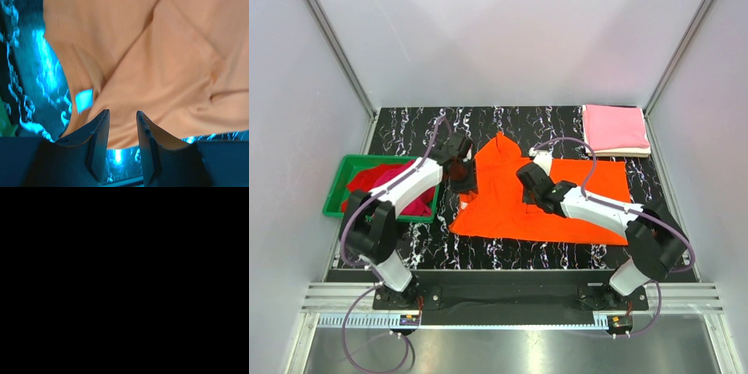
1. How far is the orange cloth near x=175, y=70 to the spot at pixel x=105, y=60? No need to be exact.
roughly 11 centimeters
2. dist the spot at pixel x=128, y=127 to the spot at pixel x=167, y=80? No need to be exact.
It's about 10 centimeters.
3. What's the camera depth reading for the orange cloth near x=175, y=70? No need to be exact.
Somewhere near 23 centimeters.
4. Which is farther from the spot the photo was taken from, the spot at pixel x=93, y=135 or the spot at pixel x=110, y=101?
That's the spot at pixel x=110, y=101.
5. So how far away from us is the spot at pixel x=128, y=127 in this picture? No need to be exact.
I'd estimate 25 centimeters.
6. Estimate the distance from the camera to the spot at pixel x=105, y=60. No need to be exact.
I'd estimate 20 centimeters.
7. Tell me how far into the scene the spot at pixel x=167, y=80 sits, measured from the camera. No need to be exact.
Roughly 23 centimeters from the viewpoint.
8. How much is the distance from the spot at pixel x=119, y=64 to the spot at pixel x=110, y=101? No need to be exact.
My estimate is 5 centimeters.
